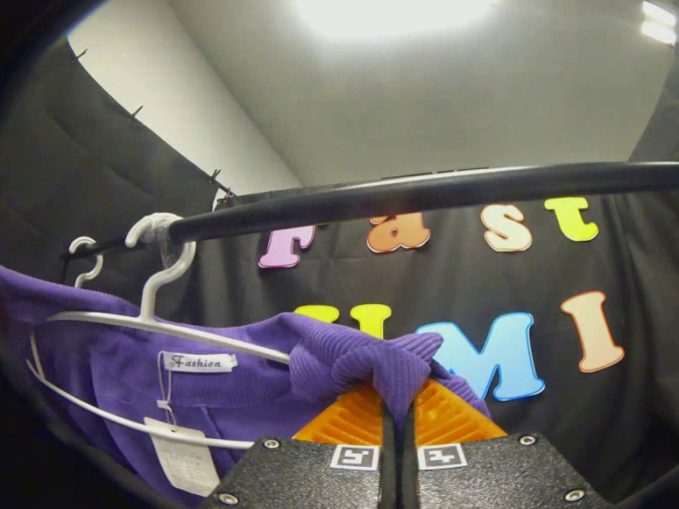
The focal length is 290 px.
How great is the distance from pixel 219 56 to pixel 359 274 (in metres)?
2.123

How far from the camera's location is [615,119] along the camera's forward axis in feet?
4.359

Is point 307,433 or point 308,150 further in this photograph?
point 308,150

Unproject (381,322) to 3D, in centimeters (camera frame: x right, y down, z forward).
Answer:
(12.0, 23.4, 81.3)

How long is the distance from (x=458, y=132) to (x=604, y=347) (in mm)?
2267

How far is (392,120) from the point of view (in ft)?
6.937

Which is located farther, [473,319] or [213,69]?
[213,69]

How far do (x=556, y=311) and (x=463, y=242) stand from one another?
0.410m

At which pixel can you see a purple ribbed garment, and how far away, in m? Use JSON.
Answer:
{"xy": [229, 364], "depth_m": 0.171}

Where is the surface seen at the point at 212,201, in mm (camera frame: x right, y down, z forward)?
(-655, -288, 1298)

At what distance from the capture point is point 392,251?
0.935 m

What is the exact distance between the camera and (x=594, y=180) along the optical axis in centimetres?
8.0

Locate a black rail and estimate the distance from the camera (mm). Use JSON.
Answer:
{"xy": [449, 188], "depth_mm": 107}

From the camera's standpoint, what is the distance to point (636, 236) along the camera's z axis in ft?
1.780

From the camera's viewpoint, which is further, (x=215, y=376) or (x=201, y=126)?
(x=201, y=126)

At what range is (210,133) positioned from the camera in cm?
177.0

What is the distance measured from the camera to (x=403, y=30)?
1236mm

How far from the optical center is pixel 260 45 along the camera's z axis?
4.652 ft

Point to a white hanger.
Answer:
(124, 321)

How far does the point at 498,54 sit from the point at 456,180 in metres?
2.164
